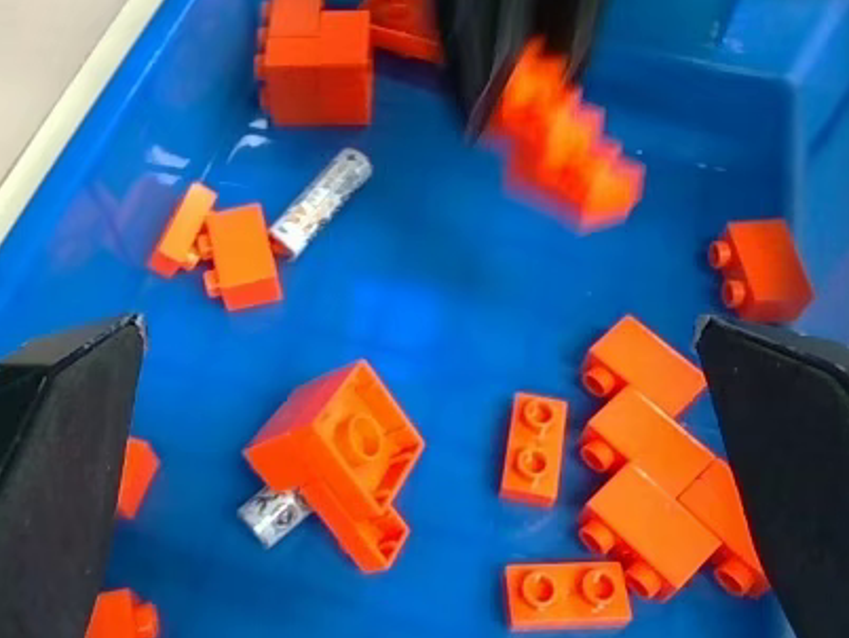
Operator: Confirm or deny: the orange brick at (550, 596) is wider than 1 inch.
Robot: No
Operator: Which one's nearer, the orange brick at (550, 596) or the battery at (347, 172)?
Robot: The orange brick
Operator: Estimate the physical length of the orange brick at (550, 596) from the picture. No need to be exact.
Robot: Roughly 1 inch
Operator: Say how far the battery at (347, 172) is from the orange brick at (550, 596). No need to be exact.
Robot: Roughly 6 inches
